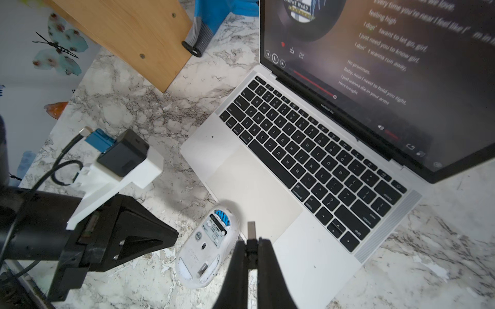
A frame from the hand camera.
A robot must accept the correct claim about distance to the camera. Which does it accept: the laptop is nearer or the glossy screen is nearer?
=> The glossy screen is nearer.
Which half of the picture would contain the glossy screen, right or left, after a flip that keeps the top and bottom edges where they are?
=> Left.
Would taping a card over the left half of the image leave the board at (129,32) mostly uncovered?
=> No.
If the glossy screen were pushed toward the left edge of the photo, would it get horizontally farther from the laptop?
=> No.
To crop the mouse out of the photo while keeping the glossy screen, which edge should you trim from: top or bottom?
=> Bottom.
